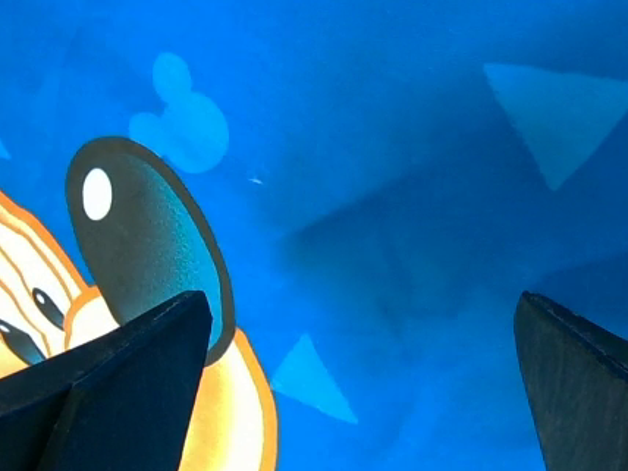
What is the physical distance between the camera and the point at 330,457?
0.677 feet

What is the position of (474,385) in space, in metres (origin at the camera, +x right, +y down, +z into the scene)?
(0.047, 0.044, 0.167)

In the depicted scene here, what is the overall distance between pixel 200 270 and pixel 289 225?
4.2cm

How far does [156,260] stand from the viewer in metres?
0.204

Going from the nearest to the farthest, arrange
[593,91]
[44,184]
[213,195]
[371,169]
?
1. [593,91]
2. [371,169]
3. [213,195]
4. [44,184]

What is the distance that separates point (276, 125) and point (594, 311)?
0.097 m

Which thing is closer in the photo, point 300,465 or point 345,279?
point 345,279

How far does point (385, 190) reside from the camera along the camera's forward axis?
154 mm

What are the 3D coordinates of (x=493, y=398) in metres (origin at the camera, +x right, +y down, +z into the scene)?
(0.053, 0.048, 0.166)

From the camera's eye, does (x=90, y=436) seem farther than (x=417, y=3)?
No

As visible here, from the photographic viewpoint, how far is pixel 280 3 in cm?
14.5

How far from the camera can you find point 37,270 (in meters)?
0.234

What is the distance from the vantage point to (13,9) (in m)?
0.184

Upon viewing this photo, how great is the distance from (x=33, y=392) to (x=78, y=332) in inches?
6.48

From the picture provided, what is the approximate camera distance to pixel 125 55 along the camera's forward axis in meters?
0.173

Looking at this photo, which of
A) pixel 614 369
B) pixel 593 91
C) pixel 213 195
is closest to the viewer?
pixel 614 369

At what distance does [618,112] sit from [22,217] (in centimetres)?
20.6

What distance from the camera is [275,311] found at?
18.9cm

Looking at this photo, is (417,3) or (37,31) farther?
(37,31)

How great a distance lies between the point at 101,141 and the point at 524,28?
0.441ft

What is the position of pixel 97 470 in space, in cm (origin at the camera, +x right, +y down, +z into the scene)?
(-3.4, 3.7, 9.3)

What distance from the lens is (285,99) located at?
15.6 centimetres

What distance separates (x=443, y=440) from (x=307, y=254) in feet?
0.241
